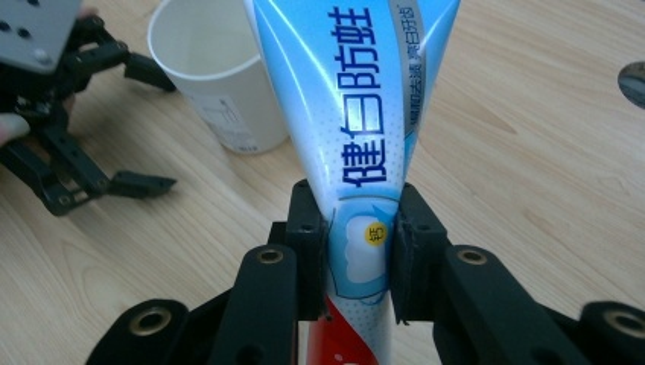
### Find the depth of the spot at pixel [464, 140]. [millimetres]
Approximately 255 millimetres.

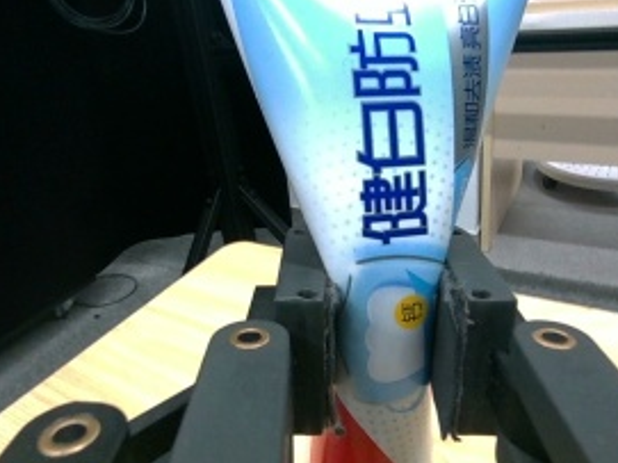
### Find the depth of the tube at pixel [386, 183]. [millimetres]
Approximately 77 millimetres.

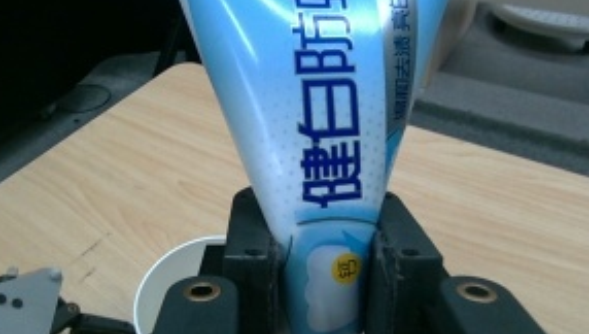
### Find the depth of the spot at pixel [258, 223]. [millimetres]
Approximately 87 millimetres.

